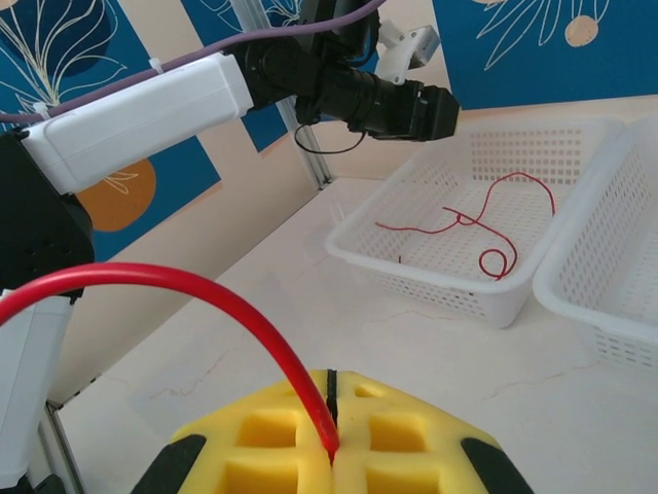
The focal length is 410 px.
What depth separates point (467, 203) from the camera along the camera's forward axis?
0.65 metres

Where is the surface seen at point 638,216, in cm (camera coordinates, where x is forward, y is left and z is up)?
(47.6, -37.1, 3.6)

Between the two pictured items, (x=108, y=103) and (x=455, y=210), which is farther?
(x=455, y=210)

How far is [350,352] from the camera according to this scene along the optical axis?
0.51 m

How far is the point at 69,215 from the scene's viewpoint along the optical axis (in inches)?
12.10

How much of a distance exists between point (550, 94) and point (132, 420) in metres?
0.73

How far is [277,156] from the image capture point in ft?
3.06

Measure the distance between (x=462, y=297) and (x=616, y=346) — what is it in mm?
137

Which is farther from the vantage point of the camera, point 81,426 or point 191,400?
point 81,426

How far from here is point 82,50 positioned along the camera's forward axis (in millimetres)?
641

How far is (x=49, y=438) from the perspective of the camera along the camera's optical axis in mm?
588

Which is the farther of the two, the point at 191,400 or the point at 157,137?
the point at 191,400

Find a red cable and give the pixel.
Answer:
[195, 280]

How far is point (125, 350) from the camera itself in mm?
768

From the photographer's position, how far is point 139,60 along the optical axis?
700mm

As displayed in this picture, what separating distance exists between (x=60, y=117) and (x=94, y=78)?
432 millimetres

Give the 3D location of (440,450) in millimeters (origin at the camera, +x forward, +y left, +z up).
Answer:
(61, -17, -31)

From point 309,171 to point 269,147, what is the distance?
125 millimetres
